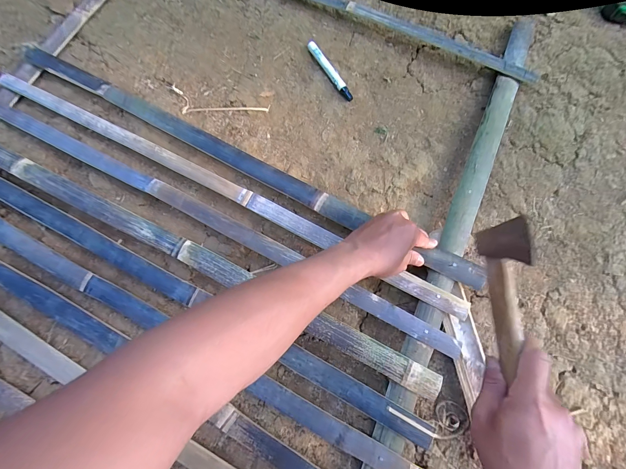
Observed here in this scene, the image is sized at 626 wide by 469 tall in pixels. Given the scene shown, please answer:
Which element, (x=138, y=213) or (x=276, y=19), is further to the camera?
(x=276, y=19)

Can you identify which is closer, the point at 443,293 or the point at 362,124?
the point at 443,293

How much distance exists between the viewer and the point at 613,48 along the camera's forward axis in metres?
0.581

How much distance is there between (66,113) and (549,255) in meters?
0.850

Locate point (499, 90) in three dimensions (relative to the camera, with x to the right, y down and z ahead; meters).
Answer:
(0.335, -0.258, 0.528)

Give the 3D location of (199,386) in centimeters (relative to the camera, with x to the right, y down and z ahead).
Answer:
(-7.4, 9.8, 19.0)

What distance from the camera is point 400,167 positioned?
0.511 m

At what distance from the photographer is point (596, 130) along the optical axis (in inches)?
20.69

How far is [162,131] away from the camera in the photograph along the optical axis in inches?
20.15

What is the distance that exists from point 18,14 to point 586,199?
1168mm

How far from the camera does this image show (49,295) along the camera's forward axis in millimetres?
431

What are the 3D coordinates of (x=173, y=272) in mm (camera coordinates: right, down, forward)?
(-212, 58, 449)

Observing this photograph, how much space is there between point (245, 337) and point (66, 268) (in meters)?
0.391

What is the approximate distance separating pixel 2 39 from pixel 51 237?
0.468 metres

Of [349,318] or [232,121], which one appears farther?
[232,121]

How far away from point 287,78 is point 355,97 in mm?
134

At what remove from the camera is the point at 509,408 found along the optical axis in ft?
0.871

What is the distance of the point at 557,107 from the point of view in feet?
1.745

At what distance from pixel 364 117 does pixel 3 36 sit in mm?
746

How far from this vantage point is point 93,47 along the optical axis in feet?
1.892

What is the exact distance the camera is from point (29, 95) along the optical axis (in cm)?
52.4

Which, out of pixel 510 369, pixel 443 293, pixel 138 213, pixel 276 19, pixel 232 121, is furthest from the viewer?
pixel 276 19

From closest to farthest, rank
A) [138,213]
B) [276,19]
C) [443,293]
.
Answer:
[443,293]
[138,213]
[276,19]
